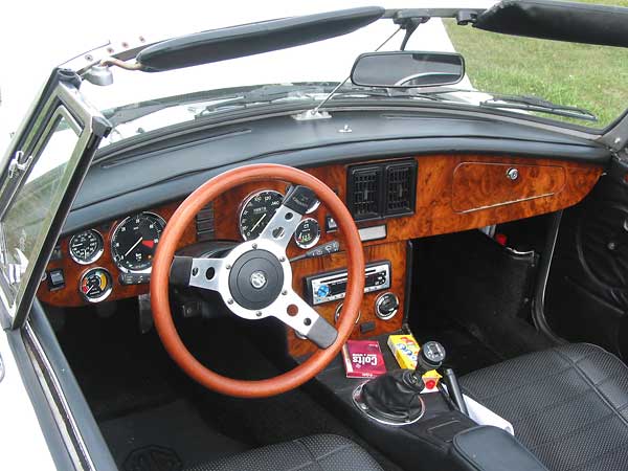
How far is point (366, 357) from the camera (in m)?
2.895
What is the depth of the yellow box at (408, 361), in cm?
296.5
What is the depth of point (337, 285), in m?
2.885
